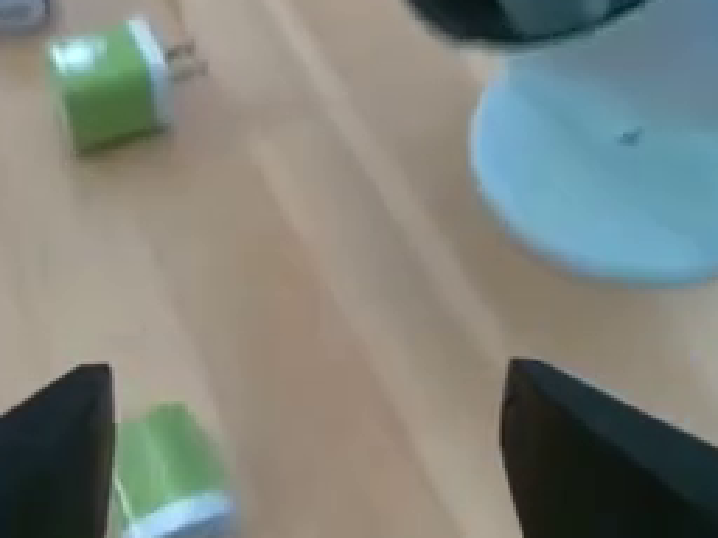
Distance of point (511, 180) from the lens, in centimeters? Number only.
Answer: 32
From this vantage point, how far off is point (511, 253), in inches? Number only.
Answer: 12
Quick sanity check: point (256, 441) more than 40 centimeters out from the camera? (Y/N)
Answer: N
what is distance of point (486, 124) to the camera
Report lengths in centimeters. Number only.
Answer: 34
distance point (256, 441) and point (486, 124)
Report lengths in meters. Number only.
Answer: 0.15
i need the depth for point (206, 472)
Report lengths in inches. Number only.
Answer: 9
